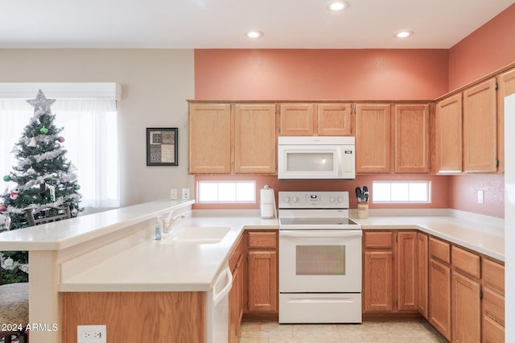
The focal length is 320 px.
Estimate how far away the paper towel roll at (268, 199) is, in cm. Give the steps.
Edge pixels: (266, 184), (268, 218)
Physical span ≈ 34.1 cm
Span in pixels = sqrt((268 - 266)^2 + (218 - 184)^2) = 34 px
Depth = focal length * physical span / span in pixels = 320 * 34.1 / 34 = 320.9 cm
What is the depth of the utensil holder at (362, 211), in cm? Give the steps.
Edge pixels: (363, 202), (363, 219)
Physical span ≈ 16.8 cm
Span in pixels = 219 - 202 = 17 px
Depth = focal length * physical span / span in pixels = 320 * 16.8 / 17 = 316.2 cm
